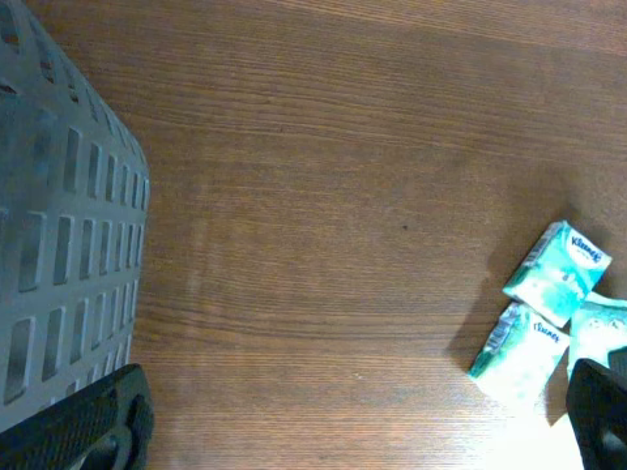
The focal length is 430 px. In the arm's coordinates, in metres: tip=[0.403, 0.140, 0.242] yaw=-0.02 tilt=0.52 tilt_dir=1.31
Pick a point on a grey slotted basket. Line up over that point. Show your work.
Grey slotted basket: pixel (45, 169)
Spot straight below the gripper: (319, 292)
Gap right in the image ~ -0.104 m
Gap up in the image ~ 0.059 m
Image right, in the arm's axes = (cos(yaw), sin(yaw)) = (cos(-0.02), sin(-0.02)) = (1.000, -0.020)
Image up, in the arm's axes = (-sin(yaw), cos(yaw)) = (0.020, 1.000)
Move = gap right * image right + gap up * image up = -0.104 * (1.000, -0.020) + 0.059 * (0.020, 1.000) = (-0.103, 0.061) m
Target = tip + move = (0.403, 0.140) + (-0.103, 0.061) = (0.300, 0.201) m
Length of the move = sqrt((-0.103)**2 + 0.061**2) = 0.120 m
Already lined up (within 0.02 m)? 0.120 >= 0.02, so no
